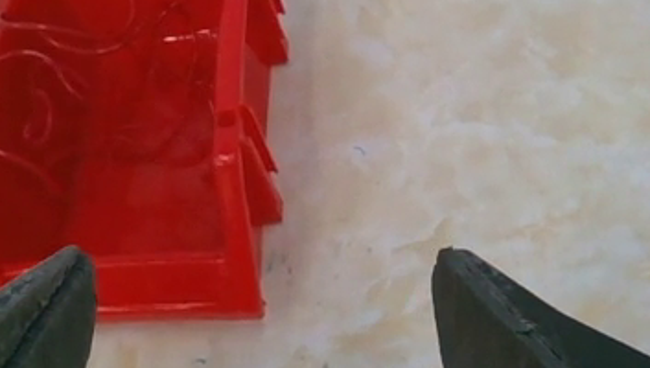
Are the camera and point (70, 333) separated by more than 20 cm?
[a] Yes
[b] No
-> b
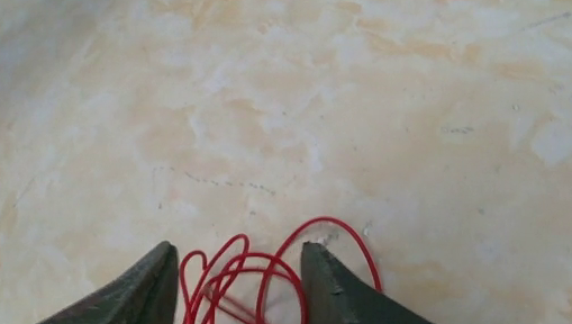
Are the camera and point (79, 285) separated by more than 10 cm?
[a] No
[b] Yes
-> b
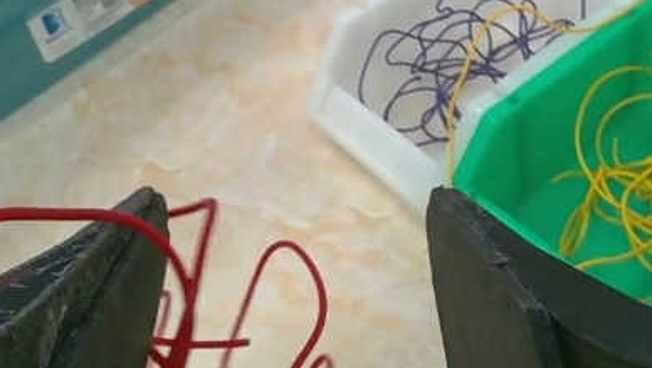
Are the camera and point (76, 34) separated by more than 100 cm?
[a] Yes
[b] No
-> b
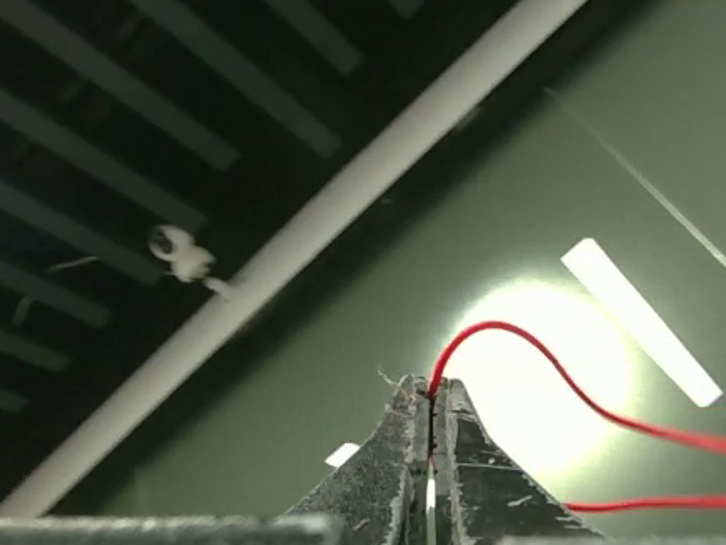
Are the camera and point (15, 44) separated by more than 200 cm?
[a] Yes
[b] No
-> b
